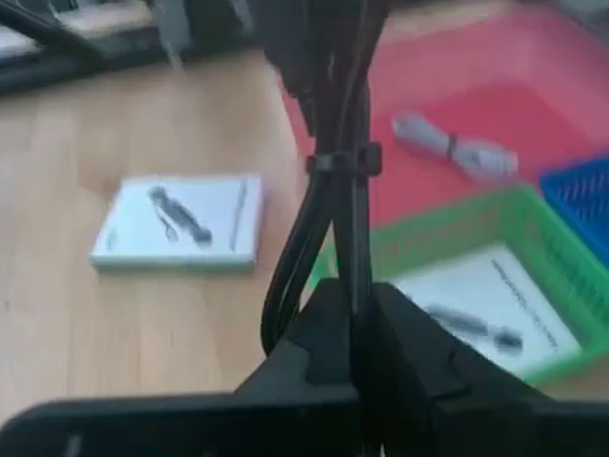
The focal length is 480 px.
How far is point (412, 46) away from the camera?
42.8cm

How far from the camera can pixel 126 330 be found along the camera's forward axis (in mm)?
323

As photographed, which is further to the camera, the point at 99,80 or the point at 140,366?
the point at 99,80

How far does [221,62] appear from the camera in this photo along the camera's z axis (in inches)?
21.86

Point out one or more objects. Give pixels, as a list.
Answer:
- black cable (331, 148)

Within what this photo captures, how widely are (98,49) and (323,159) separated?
541 millimetres

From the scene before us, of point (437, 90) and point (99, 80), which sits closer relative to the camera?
point (437, 90)

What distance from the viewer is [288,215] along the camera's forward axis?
1.241ft

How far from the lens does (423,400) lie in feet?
0.211

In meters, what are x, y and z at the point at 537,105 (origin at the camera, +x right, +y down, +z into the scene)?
(0.218, -0.115, 0.435)

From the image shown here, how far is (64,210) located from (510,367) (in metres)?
0.366

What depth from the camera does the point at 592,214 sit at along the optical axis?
1.095 ft

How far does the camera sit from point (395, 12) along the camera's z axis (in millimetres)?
589

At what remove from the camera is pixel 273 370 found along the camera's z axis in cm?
6.5

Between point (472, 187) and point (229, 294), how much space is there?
207 millimetres

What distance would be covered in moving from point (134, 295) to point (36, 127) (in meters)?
0.272

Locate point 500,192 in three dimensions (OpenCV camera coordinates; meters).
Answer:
(0.123, -0.023, 0.291)

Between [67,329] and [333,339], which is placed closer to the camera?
[333,339]
